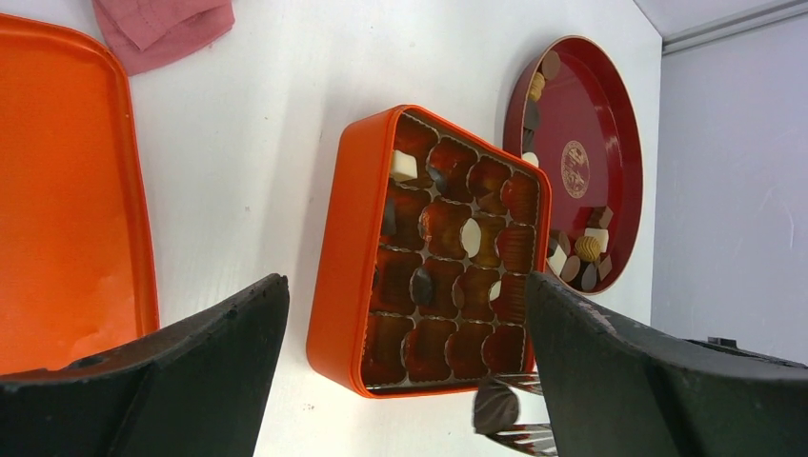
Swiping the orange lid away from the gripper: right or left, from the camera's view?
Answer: left
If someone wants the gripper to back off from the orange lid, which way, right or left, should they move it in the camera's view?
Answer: right
